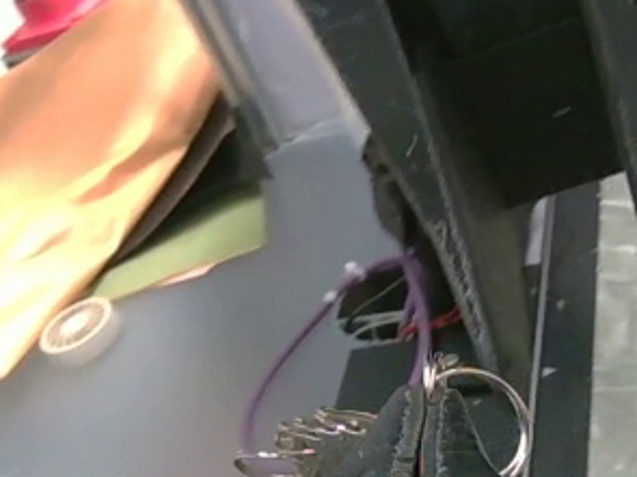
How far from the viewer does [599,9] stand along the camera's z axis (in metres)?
0.174

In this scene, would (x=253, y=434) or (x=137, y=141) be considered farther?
(x=137, y=141)

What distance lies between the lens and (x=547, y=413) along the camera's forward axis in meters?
0.481

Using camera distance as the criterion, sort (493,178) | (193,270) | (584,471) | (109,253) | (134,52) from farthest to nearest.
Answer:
(134,52) > (109,253) > (193,270) > (584,471) > (493,178)

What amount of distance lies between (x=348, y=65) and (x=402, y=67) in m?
0.013

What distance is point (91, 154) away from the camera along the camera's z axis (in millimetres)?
893

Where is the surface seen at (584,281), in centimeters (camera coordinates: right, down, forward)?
(17.9, 2.9, 55.6)

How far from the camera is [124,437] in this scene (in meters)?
0.611

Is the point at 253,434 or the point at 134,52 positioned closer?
the point at 253,434

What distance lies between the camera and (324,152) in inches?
32.82

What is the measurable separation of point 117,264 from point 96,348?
0.122 m

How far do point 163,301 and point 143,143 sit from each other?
0.216m

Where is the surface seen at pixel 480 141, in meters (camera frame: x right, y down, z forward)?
(0.043, -0.026, 0.225)

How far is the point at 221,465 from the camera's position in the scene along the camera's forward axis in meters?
0.549

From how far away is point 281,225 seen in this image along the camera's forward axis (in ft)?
2.477

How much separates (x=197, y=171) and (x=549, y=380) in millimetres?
430

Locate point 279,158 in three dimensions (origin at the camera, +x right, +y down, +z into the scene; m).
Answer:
(-0.035, -0.077, 0.856)

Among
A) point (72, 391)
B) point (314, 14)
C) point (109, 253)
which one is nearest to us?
point (314, 14)

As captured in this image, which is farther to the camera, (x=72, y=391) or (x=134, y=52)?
(x=134, y=52)

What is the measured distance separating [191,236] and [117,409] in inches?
7.95

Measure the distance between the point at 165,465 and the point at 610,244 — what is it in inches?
13.23

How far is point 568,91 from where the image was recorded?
216 millimetres

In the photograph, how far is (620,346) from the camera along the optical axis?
1.627 ft
